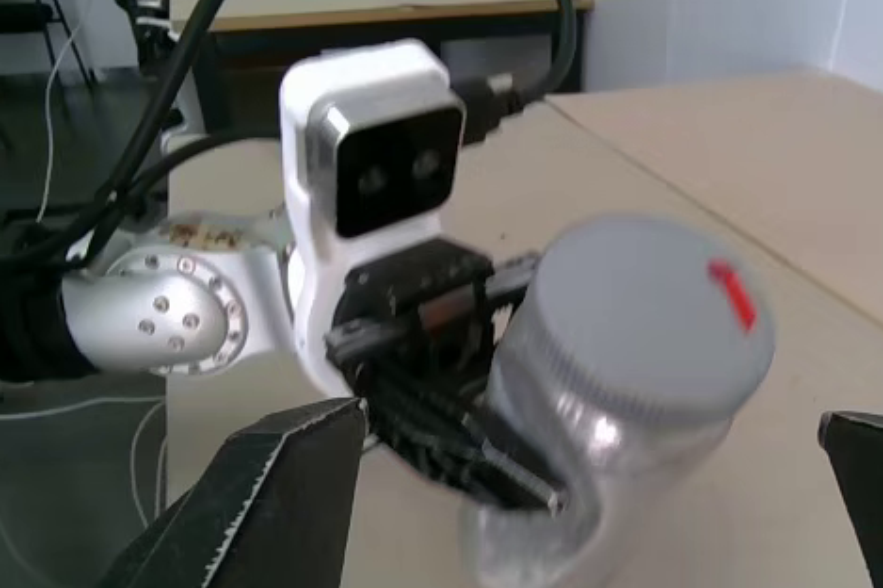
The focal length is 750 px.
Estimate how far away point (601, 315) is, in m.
0.159
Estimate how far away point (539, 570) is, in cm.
21.0
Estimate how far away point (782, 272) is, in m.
0.499
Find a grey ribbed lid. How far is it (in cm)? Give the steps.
Location: (627, 313)
Opposite edges: (536, 271), (766, 370)
Span in pixels = sqrt((766 - 536)^2 + (370 - 271)^2) = 250 px
Actual span: about 5.3 cm
Depth = focal length * actual span / span in pixels = 750 * 5.3 / 250 = 15.9 cm
